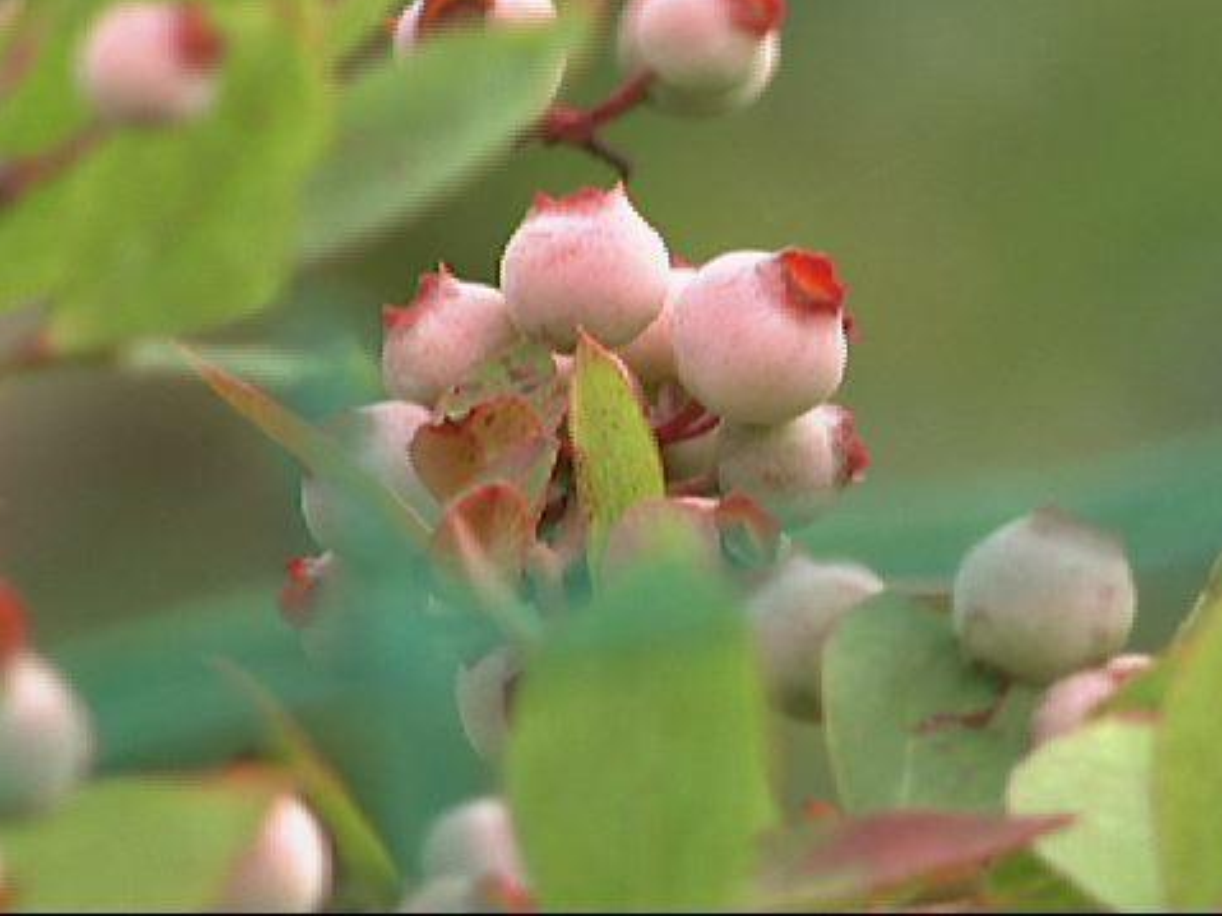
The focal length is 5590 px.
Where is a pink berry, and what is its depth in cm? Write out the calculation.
Location: (761, 335)
Edges: (687, 389), (838, 276)
Size in pixels = √((838 − 687)² + (389 − 276)²) = 189 px
Actual size ≈ 1.4 cm
Depth = focal length × actual size / size in pixels = 5590 × 1.4 / 189 = 41.4 cm
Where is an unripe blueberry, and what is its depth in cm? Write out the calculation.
Location: (1044, 598)
Edges: (955, 621), (1131, 575)
Size in pixels = √((1131 − 955)² + (621 − 575)²) = 182 px
Actual size ≈ 1.3 cm
Depth = focal length × actual size / size in pixels = 5590 × 1.3 / 182 = 39.9 cm
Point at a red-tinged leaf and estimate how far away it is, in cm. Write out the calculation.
Location: (899, 853)
Edges: (774, 876), (1065, 822)
Size in pixels = √((1065 − 774)² + (876 − 822)²) = 296 px
Actual size ≈ 1.8 cm
Depth = focal length × actual size / size in pixels = 5590 × 1.8 / 296 = 34.0 cm
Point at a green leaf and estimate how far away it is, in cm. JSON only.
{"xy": [192, 174], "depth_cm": 32.8}
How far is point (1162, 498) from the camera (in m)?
0.373
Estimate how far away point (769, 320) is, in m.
0.416
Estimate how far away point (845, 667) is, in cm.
38.6
